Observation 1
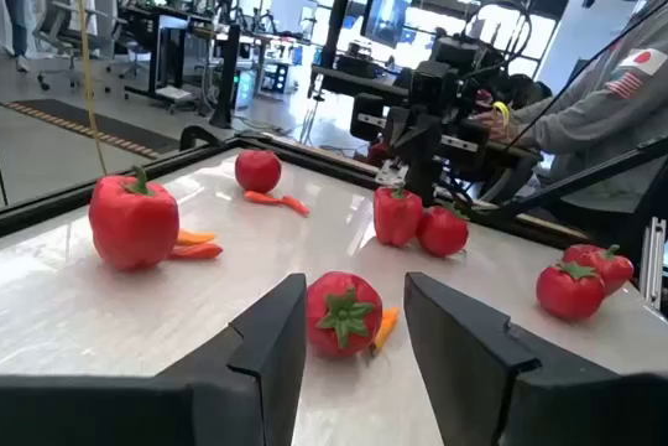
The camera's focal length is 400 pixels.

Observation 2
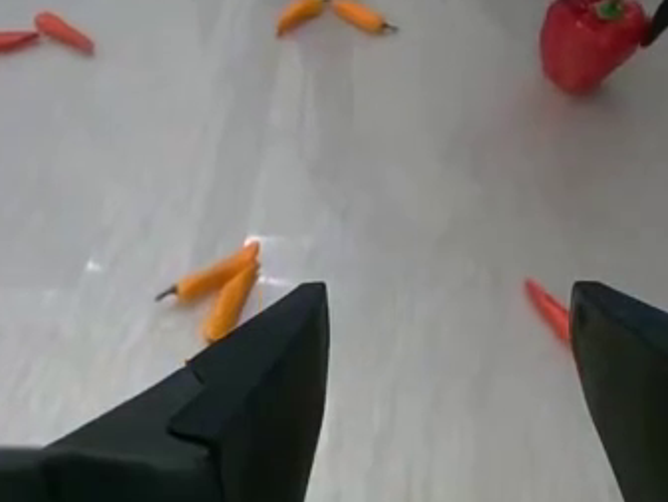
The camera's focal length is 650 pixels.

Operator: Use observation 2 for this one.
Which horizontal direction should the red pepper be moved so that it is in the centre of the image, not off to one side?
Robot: Left
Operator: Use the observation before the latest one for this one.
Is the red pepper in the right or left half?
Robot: Left
